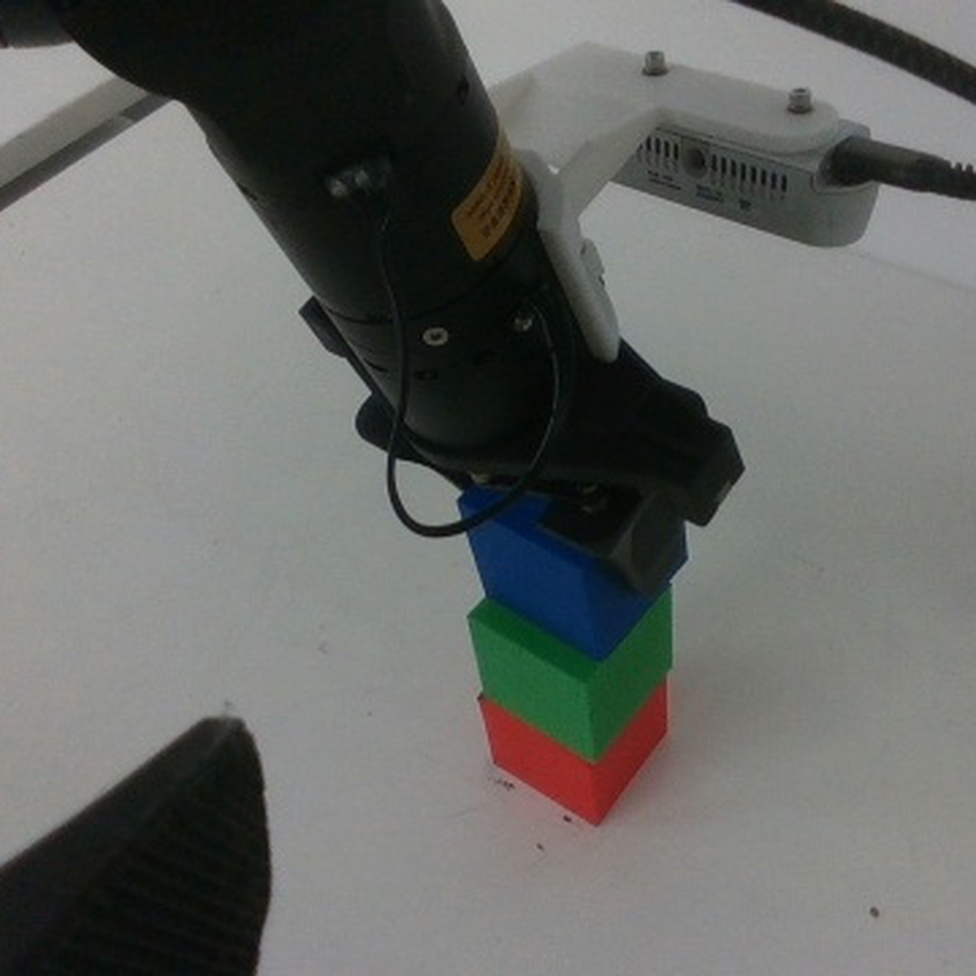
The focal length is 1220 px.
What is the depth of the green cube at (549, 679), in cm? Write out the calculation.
Physical size ≈ 6.4 cm
Endpoints: (484, 683), (665, 673)
Size in the image = √((665 - 484)² + (683 - 673)²) = 181 px
Depth = focal length · physical size / size in the image = 1220 · 6.4 / 181 = 43.1 cm
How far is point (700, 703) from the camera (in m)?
0.50
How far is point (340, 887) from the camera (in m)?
0.46
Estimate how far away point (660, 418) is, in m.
0.31
